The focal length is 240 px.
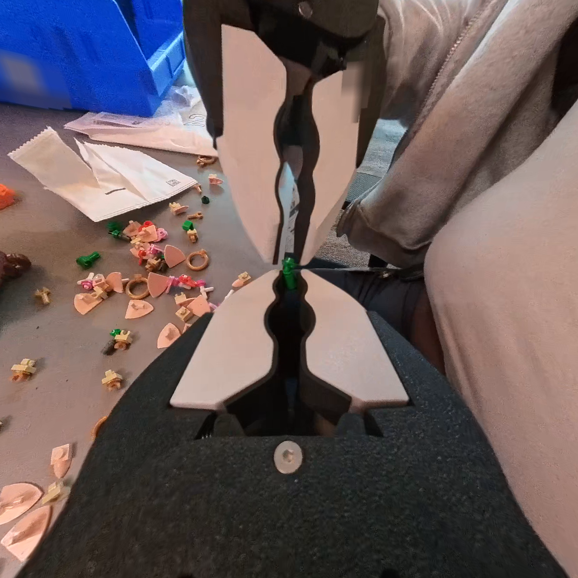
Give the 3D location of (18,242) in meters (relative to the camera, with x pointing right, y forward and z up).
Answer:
(-0.230, 0.206, 0.040)

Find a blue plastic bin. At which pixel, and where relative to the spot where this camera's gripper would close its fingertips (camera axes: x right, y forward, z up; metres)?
[87,53], offset (-0.213, 0.113, 0.241)

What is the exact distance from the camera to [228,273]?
21.6 cm

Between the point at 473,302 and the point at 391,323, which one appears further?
the point at 391,323

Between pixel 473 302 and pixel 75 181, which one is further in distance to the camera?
pixel 75 181

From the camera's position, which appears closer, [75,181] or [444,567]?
[444,567]

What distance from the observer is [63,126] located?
0.29 m

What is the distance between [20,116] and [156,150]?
171 mm

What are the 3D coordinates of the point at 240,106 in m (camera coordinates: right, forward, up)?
(-0.020, 0.097, 0.073)

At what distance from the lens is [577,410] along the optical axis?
0.360ft

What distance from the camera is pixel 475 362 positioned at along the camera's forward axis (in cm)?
15.4

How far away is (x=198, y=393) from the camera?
0.07 m

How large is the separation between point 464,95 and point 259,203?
0.599ft

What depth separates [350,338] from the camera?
8.3 cm

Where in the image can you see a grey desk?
(47, 359)

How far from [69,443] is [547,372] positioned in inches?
10.35

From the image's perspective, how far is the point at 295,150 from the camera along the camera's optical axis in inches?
5.92

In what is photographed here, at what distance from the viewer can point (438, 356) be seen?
0.657 feet

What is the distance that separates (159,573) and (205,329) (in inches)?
2.33
